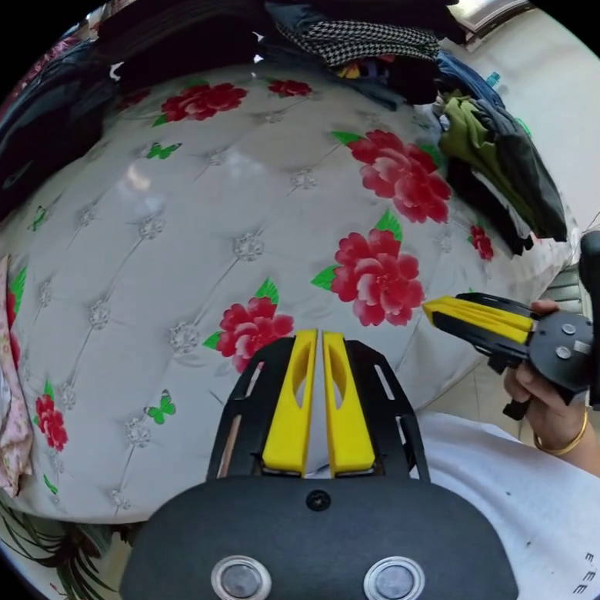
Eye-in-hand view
Of the two, the spot at (228, 377) and the spot at (328, 141), which is closest to the camera?
Pretty sure it's the spot at (228, 377).
Which lies at the greater depth: the spot at (222, 370) or the spot at (347, 221)?
I'd go with the spot at (347, 221).
The spot at (501, 271) closer than 80 cm to the lens?
yep
How far is it from the spot at (328, 141) over to the spot at (347, 221), in centimetres?
My estimate is 15.4 cm.
Report the depth value at the spot at (312, 462). Answer in centimetres.
It's 20.8 cm away.
How far away does the spot at (415, 200) sit from the point where this was shot, in centimetres?
The camera is 30.4 cm from the spot at (415, 200).
